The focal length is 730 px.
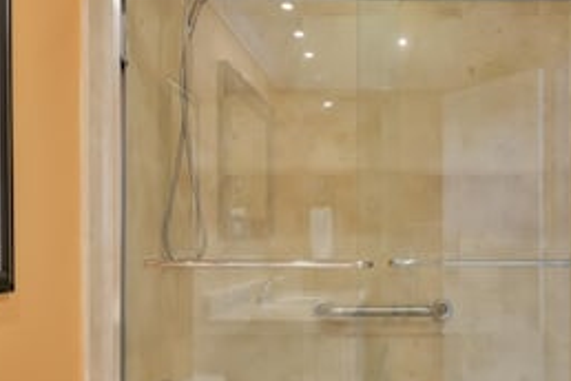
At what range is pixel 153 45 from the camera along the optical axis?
94.5 inches

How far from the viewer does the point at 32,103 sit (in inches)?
72.2

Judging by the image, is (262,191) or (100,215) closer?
(100,215)

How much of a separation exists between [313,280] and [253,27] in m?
0.88

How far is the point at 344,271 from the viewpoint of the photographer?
8.38 feet

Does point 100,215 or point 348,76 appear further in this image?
point 348,76

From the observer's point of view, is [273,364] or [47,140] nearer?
[47,140]

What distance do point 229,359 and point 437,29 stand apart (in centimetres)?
134

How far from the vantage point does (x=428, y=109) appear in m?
2.57

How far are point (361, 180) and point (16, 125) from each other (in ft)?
3.87

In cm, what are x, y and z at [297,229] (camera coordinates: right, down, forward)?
(5, 14, 260)

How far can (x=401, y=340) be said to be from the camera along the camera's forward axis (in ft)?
8.40

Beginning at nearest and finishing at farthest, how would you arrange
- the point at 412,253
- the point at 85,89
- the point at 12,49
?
the point at 12,49, the point at 85,89, the point at 412,253

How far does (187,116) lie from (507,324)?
1348mm

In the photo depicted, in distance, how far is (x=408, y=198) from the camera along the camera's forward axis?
253cm

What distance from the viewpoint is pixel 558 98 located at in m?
2.47

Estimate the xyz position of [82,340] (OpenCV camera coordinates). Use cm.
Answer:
(-54, 41, 205)

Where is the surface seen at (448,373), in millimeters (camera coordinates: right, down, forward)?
(598, 670, 2561)

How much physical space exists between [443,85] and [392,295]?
2.51 feet

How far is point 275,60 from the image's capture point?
8.48ft

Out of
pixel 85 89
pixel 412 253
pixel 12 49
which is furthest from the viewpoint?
pixel 412 253

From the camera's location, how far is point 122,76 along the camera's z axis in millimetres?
2282

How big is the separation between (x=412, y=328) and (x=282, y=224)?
60cm
